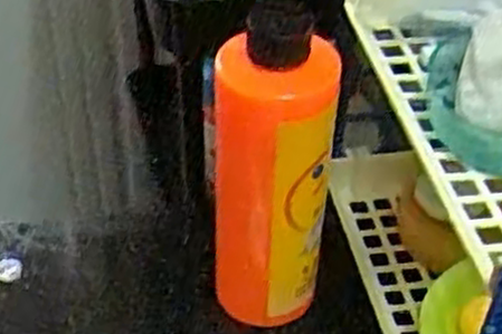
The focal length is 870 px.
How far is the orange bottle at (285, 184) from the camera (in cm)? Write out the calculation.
Edge pixels: (277, 1), (277, 325)
Actual size ≈ 16.5 cm
Size in the image = 325 - 1 = 324 px
Distance from the camera = focal length * actual size / size in the image = 870 * 16.5 / 324 = 44.3 cm
